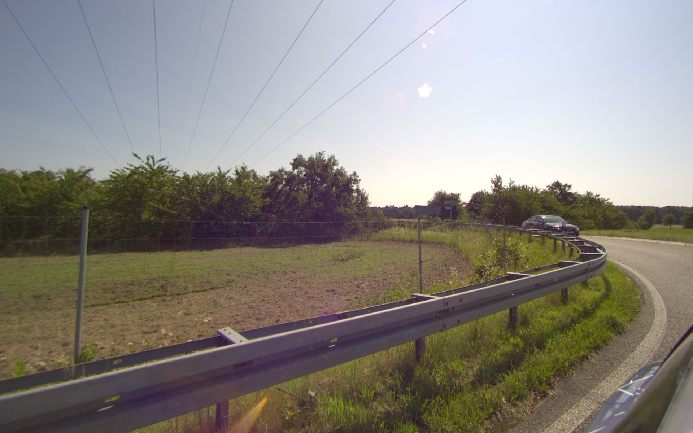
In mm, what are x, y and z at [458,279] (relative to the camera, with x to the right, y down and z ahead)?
(4089, 2258, 12543)

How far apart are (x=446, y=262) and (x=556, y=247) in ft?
14.8

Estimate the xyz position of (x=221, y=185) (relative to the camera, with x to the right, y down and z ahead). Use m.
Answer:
(-9.06, -1.93, 26.85)

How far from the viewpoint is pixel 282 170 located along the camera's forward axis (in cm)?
3236

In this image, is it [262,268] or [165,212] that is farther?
[165,212]

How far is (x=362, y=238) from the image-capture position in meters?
29.7

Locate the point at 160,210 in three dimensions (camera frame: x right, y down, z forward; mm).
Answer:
(-11922, -93, 23510)

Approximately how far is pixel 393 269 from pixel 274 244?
1398 centimetres

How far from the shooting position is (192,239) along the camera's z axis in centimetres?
2613

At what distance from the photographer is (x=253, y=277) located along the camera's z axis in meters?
12.7

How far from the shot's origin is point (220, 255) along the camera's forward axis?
19.7 m

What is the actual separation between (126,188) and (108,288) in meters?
17.4

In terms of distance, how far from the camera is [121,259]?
58.0 feet

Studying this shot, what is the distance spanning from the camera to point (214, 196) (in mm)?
25359

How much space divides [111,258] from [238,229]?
8.81 metres

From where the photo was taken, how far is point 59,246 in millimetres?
21824

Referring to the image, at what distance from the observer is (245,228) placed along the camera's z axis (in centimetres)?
2578

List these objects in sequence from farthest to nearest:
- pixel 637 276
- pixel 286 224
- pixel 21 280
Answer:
1. pixel 286 224
2. pixel 21 280
3. pixel 637 276

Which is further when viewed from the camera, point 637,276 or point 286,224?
point 286,224

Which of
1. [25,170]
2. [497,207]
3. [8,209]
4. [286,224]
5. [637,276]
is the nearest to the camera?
[637,276]

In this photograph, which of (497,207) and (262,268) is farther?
(497,207)

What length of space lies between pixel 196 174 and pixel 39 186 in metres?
9.30

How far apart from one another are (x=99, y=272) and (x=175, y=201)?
1104 centimetres
